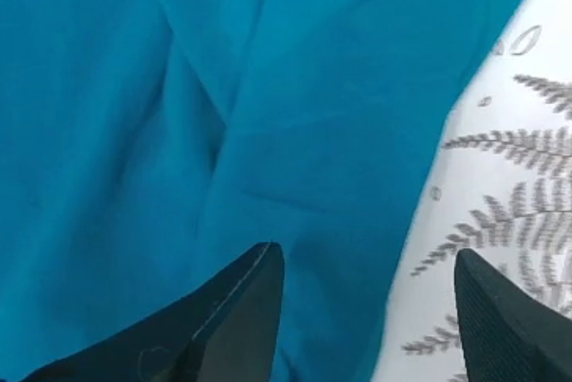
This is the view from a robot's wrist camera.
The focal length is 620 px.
Suppose you drive the end effector forward by 20 millimeters. Would you still come up short of the teal-blue cloth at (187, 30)?
yes

quick check: the teal-blue cloth left or right of the tool tip
Answer in a sentence.
To grasp the teal-blue cloth, the jaws have to slide left.

